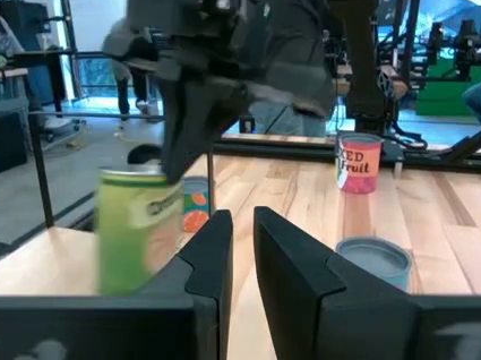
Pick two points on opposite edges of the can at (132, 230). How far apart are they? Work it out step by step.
Physical size ~ 6.2 cm
Edge pixels: (97, 230), (180, 230)
Size in the image = 180 - 97 = 83 px
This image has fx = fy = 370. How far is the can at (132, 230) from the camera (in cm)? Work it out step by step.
Distance from the camera = focal length * physical size / size in the image = 370 * 6.2 / 83 = 27.6 cm
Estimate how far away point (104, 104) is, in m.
5.18
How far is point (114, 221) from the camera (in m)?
0.26
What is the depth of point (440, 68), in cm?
245.1
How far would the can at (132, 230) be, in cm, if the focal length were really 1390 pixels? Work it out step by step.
Distance from the camera = focal length * physical size / size in the image = 1390 * 6.2 / 83 = 103.8 cm
